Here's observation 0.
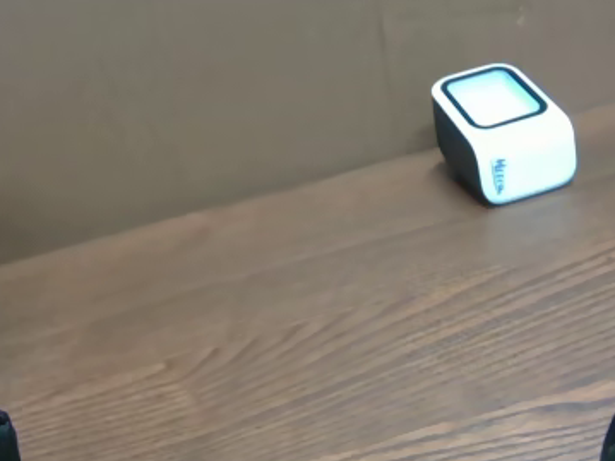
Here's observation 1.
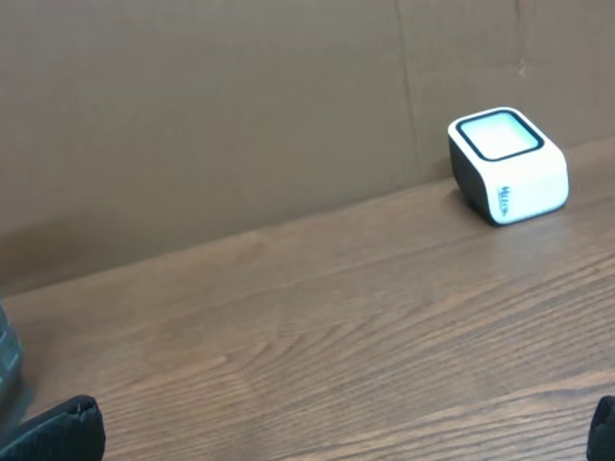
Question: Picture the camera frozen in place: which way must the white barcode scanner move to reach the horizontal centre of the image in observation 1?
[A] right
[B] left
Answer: B

